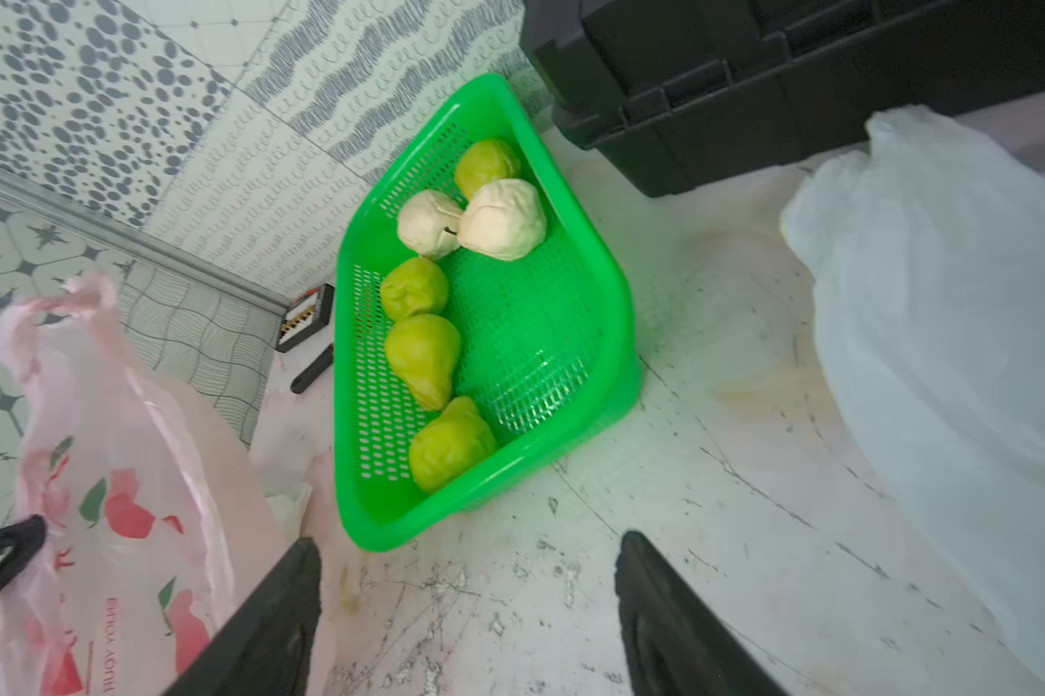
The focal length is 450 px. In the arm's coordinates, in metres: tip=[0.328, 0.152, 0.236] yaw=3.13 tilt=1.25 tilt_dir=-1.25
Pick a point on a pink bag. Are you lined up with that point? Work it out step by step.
Pink bag: at (101, 437)
Spot straight below the gripper: (777, 627)
Error right in the picture ~ -0.293 m
Error up in the picture ~ 0.093 m
Picture right, in the arm's axes = (cos(yaw), sin(yaw)) = (cos(3.13), sin(3.13)) = (-1.000, 0.012)
Picture up, in the arm's axes = (-sin(yaw), cos(yaw)) = (-0.012, -1.000)
Move = error right * picture right + error up * picture up = -0.293 * (-1.000, 0.012) + 0.093 * (-0.012, -1.000) = (0.292, -0.097) m
Target = tip + move = (0.328, 0.152) + (0.292, -0.097) = (0.620, 0.055) m
Distance to move = sqrt(0.292**2 + (-0.097)**2) = 0.308 m
Lined up (within 0.02 m)? 0.308 >= 0.02, so no
